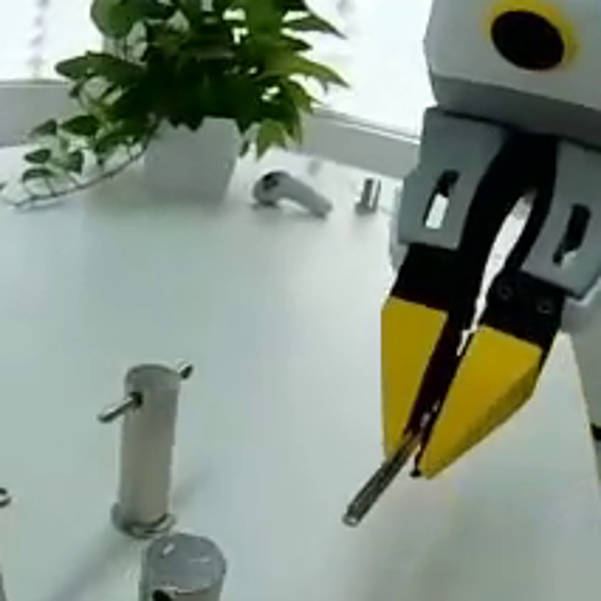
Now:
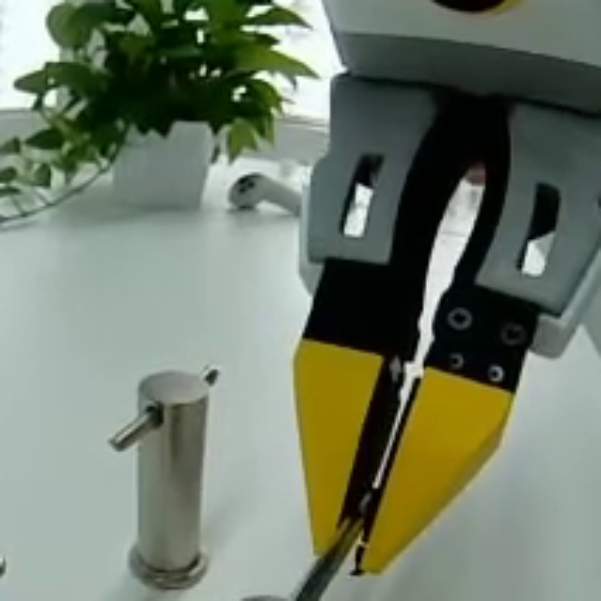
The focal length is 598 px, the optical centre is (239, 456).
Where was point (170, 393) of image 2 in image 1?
[150, 383]
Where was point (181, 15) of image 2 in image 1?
[221, 14]
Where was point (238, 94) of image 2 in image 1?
[269, 95]
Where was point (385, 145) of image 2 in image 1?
moved
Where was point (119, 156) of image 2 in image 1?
[150, 146]
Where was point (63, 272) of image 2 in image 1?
[85, 256]
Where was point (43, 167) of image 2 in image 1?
[77, 152]
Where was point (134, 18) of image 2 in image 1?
[174, 14]
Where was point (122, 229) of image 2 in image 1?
[146, 217]
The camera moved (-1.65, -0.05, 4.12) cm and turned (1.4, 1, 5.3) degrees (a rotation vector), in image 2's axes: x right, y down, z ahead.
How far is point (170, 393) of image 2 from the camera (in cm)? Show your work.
Same point in image 1: (150, 383)
Lens distortion: small
Without the rotation = (150, 383) rotated by (-1.4, -1, -5.3) degrees = (134, 407)
Disparity in x = 134 - 170 = -36 px
Pixels from centre = 134 - 239 = -105 px
Depth = (focal length * move right - pixels from centre * move ahead) / disparity = (598 * (-1.65) - (-105) * 4.12) / (-36) = (-986.7 - (-432.6)) / (-36) = -554.1 / (-36) = 15.4 cm
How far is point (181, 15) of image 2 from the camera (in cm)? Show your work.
Same point in image 1: (221, 14)
Lens distortion: too large to triangulate
Depth by eye ~ 66.1 cm
